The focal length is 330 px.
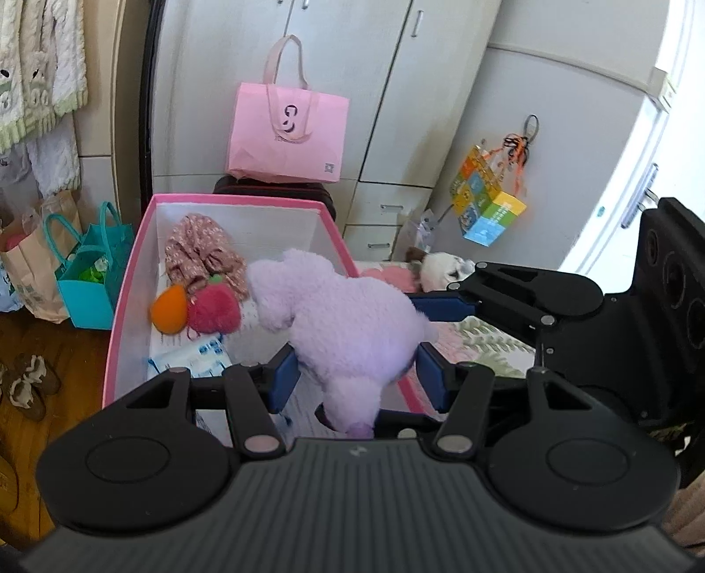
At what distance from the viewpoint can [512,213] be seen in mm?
854

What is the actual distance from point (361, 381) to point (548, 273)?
128mm

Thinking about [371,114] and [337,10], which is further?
[371,114]

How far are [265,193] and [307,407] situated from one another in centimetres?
69.5

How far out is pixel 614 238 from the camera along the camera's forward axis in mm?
722

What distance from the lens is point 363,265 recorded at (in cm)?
49.8

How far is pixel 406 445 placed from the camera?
0.057m

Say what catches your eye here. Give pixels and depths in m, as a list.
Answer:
- purple plush (347, 326): 0.145 m
- pink box (128, 282): 0.215 m

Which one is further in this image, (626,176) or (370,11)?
(370,11)

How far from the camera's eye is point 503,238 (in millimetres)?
947

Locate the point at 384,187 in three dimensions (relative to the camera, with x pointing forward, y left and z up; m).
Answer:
(1.193, -0.106, 0.313)

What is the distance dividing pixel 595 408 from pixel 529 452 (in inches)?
1.09

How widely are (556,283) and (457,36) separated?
1082 mm

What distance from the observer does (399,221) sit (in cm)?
133.4

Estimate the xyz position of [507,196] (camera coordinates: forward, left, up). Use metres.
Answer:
(0.818, -0.414, 0.205)

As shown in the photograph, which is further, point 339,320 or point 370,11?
point 370,11

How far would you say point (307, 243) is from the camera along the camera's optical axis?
1.339ft

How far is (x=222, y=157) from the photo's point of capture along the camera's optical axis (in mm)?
892
